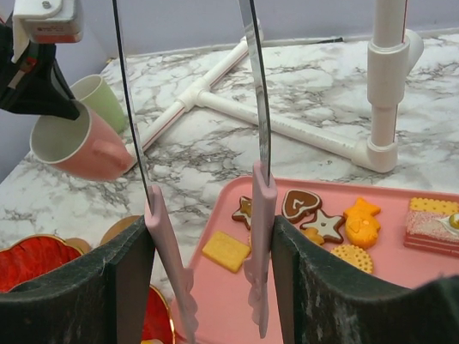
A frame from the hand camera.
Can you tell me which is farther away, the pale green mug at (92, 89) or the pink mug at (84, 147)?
the pale green mug
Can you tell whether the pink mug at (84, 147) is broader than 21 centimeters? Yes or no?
no
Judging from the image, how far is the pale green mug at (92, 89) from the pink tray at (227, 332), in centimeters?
approx. 51.3 centimeters
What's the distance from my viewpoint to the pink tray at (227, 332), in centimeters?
approx. 35.5 centimeters
